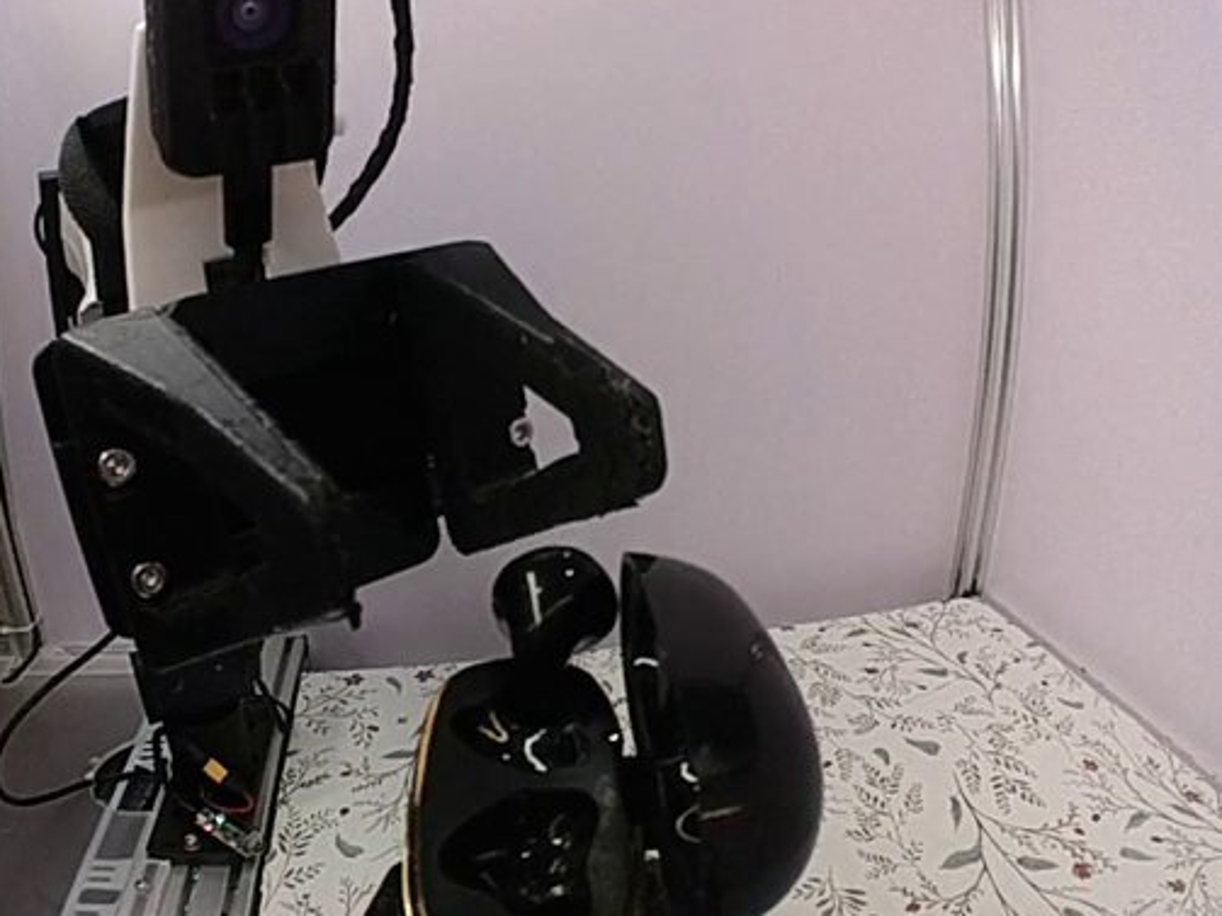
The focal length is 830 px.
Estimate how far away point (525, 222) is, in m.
0.700
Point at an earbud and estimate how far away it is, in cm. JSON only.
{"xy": [555, 598], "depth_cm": 9.8}
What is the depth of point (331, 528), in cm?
9.4
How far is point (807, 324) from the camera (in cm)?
75.9
